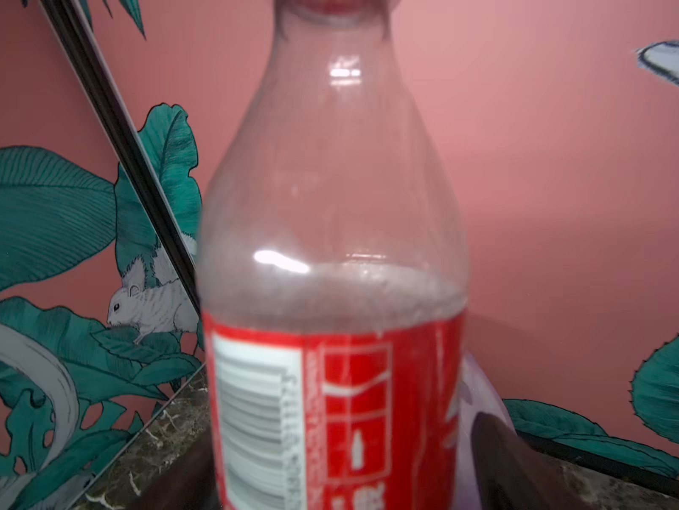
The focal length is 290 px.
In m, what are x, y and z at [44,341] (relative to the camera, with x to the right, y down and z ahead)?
(-0.510, 0.141, 0.521)

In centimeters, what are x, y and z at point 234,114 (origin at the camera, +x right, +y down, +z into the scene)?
(-16.7, -21.0, 47.7)

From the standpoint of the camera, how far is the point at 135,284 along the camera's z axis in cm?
64.6

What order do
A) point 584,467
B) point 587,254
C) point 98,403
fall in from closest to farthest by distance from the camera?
point 587,254, point 584,467, point 98,403

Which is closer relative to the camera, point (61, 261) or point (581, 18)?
point (581, 18)

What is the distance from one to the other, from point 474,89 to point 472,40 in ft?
0.146

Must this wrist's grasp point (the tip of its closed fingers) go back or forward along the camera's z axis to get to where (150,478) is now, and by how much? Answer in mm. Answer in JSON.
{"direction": "back", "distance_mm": 25}

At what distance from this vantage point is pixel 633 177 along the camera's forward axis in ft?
0.949

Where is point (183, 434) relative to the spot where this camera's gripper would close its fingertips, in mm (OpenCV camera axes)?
(-327, 296, 511)

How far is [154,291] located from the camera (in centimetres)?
68.2

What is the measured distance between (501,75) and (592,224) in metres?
0.195

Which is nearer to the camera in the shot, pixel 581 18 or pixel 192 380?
pixel 581 18

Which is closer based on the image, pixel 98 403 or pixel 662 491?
pixel 662 491

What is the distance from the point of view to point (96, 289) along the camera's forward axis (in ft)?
1.917

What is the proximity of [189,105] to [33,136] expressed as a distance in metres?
0.245

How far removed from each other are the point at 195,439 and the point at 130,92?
26.16 inches

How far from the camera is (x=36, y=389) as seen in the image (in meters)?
0.515

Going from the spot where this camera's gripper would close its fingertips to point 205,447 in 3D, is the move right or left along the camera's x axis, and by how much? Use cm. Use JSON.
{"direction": "left", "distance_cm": 4.5}

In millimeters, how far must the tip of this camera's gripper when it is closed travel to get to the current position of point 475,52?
364

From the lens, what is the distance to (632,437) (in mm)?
424

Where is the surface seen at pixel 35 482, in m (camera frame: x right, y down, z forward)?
(-0.534, 0.375, 0.523)

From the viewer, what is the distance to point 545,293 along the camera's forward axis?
0.387 meters

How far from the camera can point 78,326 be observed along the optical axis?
56.1 cm

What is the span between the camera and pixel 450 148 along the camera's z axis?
0.359 metres

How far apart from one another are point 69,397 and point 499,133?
0.821 metres

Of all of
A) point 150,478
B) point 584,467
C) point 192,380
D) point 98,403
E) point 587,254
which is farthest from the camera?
point 192,380

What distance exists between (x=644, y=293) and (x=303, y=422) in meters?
0.469
